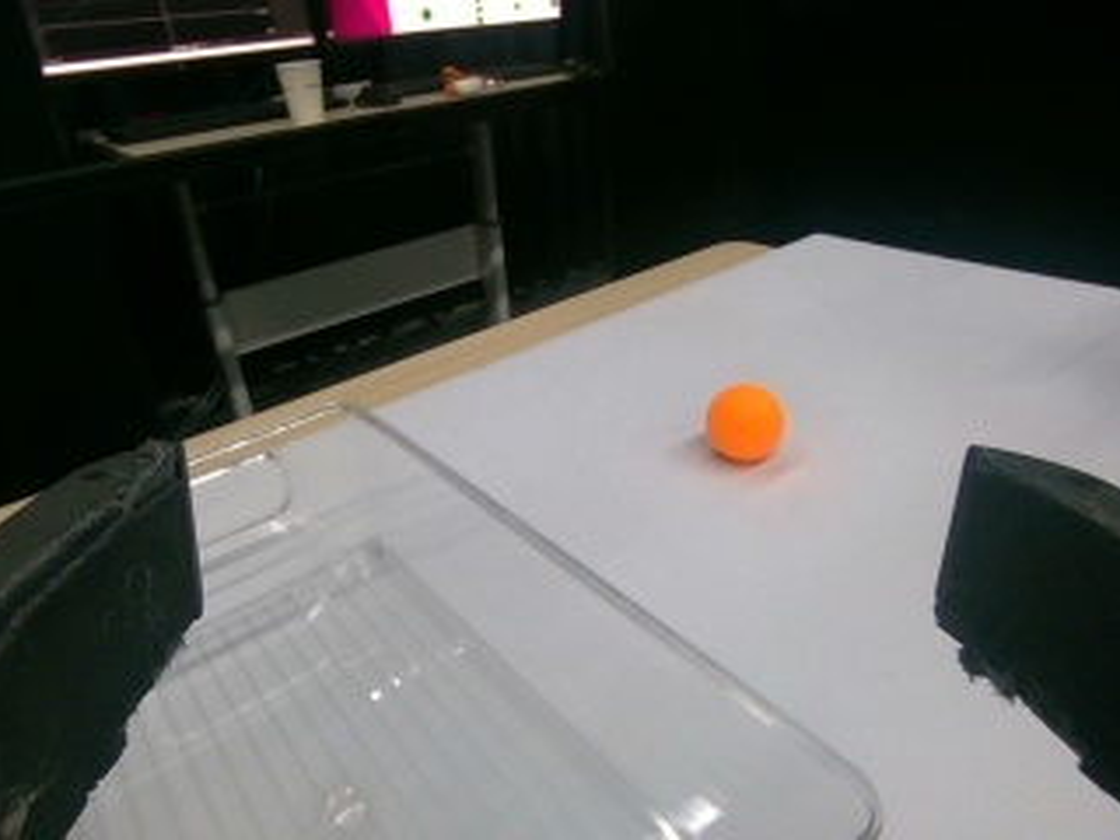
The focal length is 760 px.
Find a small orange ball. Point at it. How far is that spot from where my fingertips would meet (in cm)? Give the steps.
Where the fingertips would meet: pixel (565, 470), depth ≈ 11.4 cm
Small orange ball: pixel (743, 411), depth ≈ 38.9 cm
Ahead = object depth - fingertip depth = 38.9 - 11.4 = 27.5 cm
Right of the fingertips ≈ 11.5 cm
Down from the fingertips ≈ -1.2 cm
Distance = √(ahead² + right² + down²) = √(27.5² + 11.5² + (-1.2)²) = 29.8 cm
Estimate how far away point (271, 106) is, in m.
1.456
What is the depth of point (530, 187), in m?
2.435
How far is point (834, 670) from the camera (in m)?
0.285
